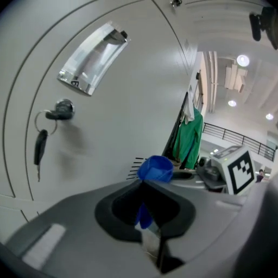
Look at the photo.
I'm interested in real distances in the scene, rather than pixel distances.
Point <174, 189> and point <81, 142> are 12.0 cm apart.
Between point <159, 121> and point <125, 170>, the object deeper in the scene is point <159, 121>.
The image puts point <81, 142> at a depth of 9.2 cm.
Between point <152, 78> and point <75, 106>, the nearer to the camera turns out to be point <75, 106>.
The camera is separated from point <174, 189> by 7.2 cm.
